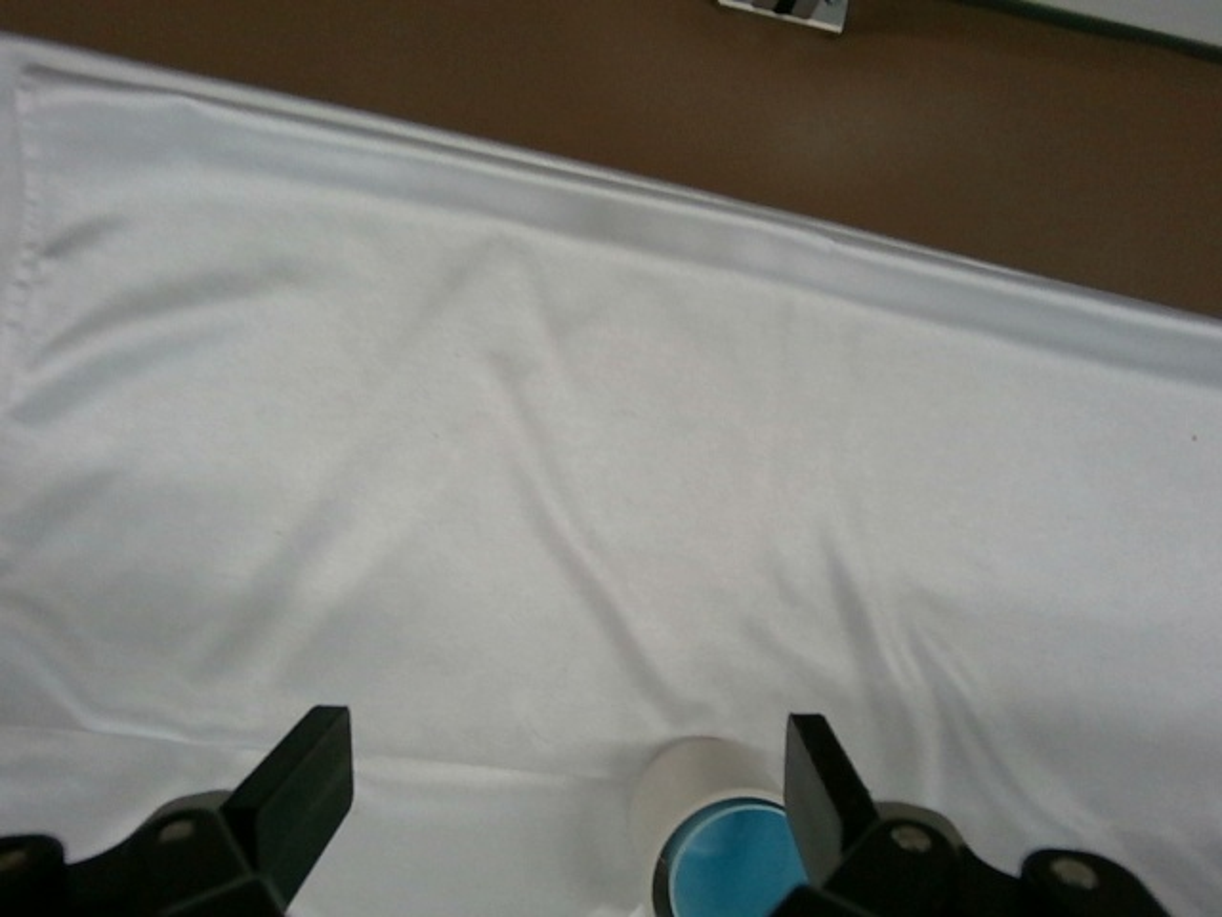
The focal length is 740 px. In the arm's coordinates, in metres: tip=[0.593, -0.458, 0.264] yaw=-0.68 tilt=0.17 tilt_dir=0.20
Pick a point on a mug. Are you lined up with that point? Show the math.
Mug: at (703, 788)
Spot straight below the gripper: (550, 595)
Error right in the image ~ 0.073 m
Error up in the image ~ -0.089 m
Image right, in the arm's axes = (cos(yaw), sin(yaw)) = (cos(-0.68), sin(-0.68)) = (0.778, -0.629)
Image up, in the arm's axes = (-sin(yaw), cos(yaw)) = (0.629, 0.778)
Move = error right * image right + error up * image up = 0.073 * (0.778, -0.629) + (-0.089) * (0.629, 0.778) = (0.001, -0.115) m
Target = tip + move = (0.593, -0.458) + (0.001, -0.115) = (0.594, -0.573) m
Distance to move = sqrt(0.001**2 + (-0.115)**2) = 0.115 m
Lined up (within 0.02 m)? 0.115 >= 0.02, so no
